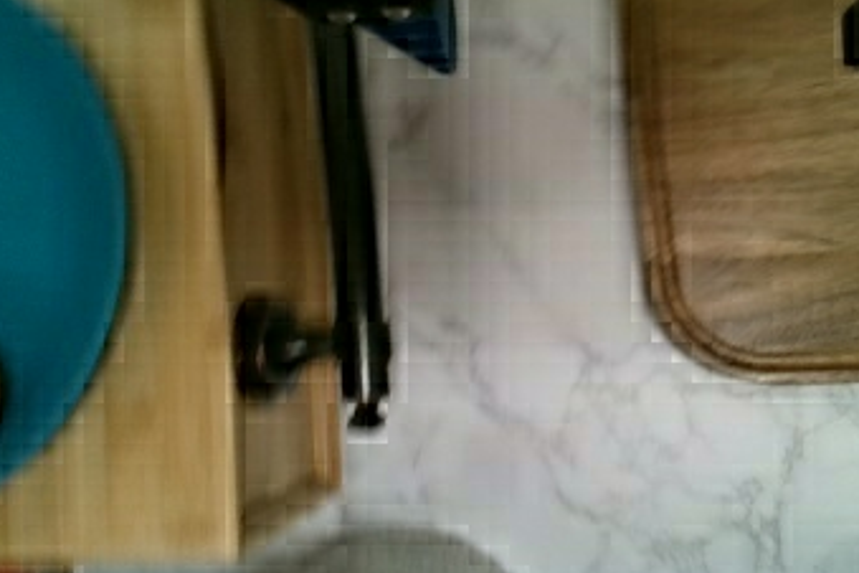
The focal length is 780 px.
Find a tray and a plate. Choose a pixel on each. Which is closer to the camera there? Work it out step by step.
Tray: pixel (829, 193), depth ≈ 38.6 cm
Plate: pixel (19, 231), depth ≈ 32.2 cm
Comparison: 32.2 < 38.6
Closer: plate
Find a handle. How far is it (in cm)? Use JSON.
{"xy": [353, 231], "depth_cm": 34.1}
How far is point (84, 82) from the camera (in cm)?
30.3
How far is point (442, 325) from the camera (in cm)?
42.6
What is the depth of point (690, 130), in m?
0.40
